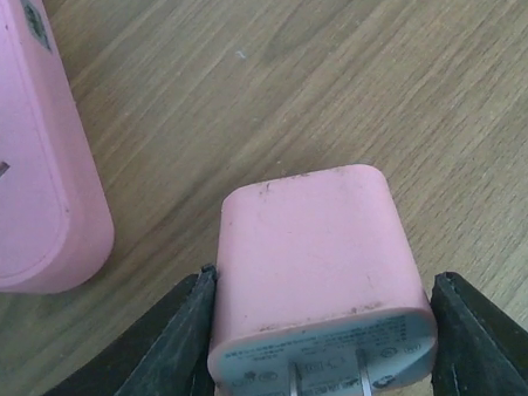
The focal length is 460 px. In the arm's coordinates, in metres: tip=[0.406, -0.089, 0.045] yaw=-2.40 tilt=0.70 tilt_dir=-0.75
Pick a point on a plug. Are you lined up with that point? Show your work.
Plug: pixel (326, 320)
Going straight down, the gripper lands at: (326, 303)
Error right in the picture ≈ 0.002 m
Error up in the picture ≈ -0.001 m
Picture right, in the arm's axes = (cos(yaw), sin(yaw)) = (cos(-2.40), sin(-2.40)) = (-0.737, -0.675)
Picture up, in the arm's axes = (-sin(yaw), cos(yaw)) = (0.675, -0.737)
Move = error right × picture right + error up × picture up = 0.002 × (-0.737, -0.675) + (-0.001) × (0.675, -0.737) = (-0.002, -0.001) m
New position = tip + move = (0.406, -0.089) + (-0.002, -0.001) = (0.404, -0.090) m
Distance to move = √((-0.002)² + (-0.001)²) = 0.002 m
Lined up (within 0.02 m)? 0.002 < 0.02, so yes
